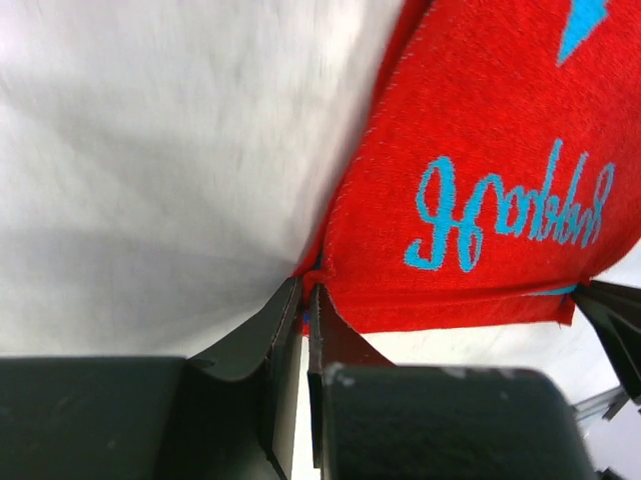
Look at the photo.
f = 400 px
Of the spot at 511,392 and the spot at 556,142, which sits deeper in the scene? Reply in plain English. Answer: The spot at 556,142 is deeper.
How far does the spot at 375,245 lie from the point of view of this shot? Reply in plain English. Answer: 159 millimeters.
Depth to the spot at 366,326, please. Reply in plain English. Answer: Depth: 186 millimeters.
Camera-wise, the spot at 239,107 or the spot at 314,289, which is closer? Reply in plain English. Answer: The spot at 239,107 is nearer.
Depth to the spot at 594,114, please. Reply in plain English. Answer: It's 178 millimeters away.
